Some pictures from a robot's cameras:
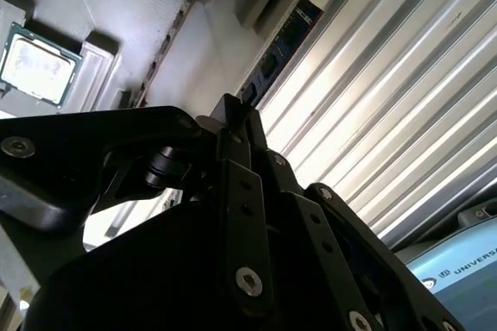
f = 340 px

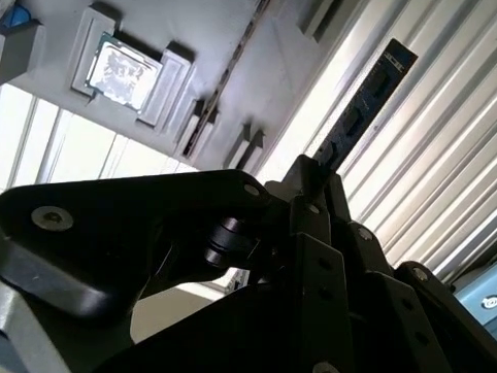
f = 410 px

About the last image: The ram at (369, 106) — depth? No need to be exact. Roughly 14 cm.
